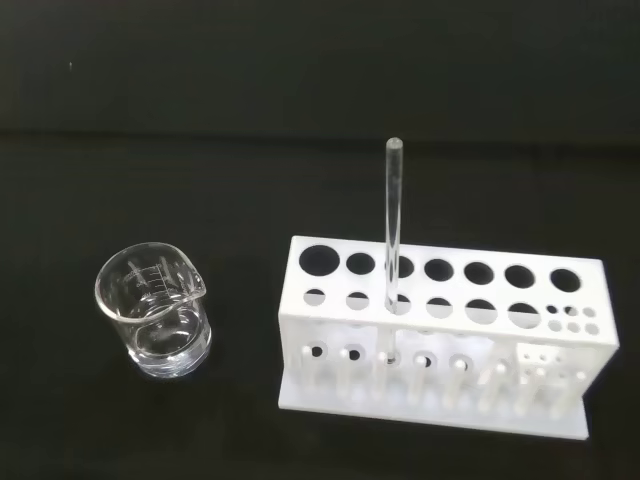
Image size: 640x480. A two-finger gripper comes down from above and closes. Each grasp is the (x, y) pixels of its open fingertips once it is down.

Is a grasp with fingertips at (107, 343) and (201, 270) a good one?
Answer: Yes

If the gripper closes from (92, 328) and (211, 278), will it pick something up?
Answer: Yes

